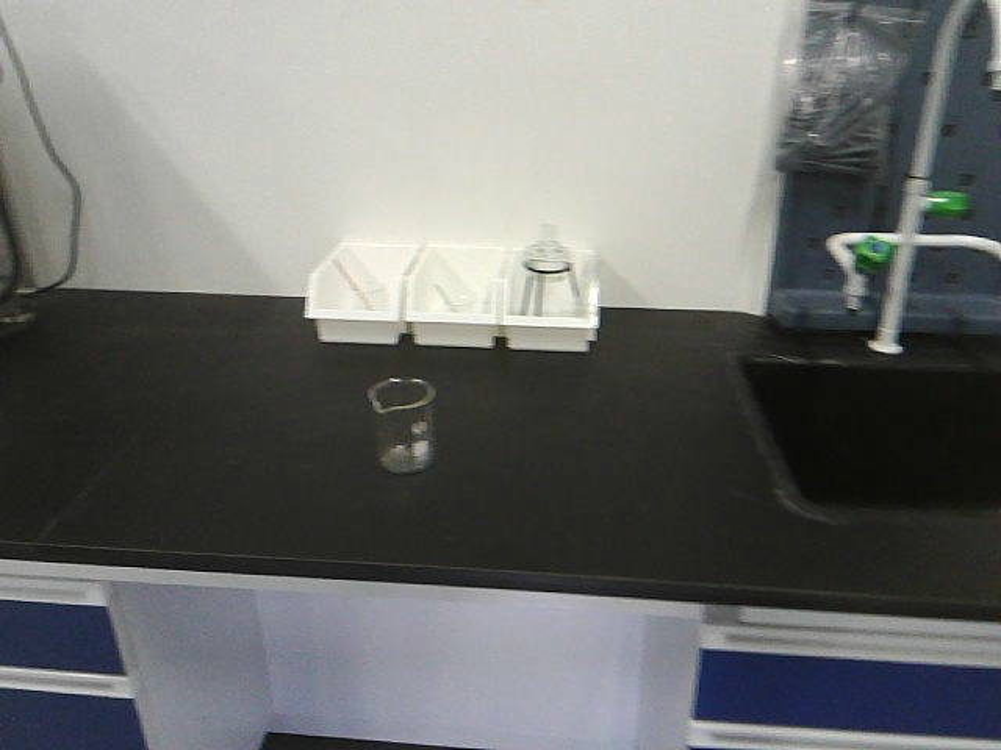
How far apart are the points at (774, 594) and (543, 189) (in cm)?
83.4
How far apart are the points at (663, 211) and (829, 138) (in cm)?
28.7
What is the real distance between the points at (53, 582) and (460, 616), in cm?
64.5
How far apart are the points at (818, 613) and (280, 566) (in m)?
0.580
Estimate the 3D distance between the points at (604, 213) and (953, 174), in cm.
57.1
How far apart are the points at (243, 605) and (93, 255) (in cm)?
74.7
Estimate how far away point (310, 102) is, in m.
1.358
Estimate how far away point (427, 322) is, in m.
1.263
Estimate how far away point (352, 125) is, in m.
1.360
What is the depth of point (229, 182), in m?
1.431
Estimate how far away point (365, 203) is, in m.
1.408
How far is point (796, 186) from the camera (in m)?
1.316
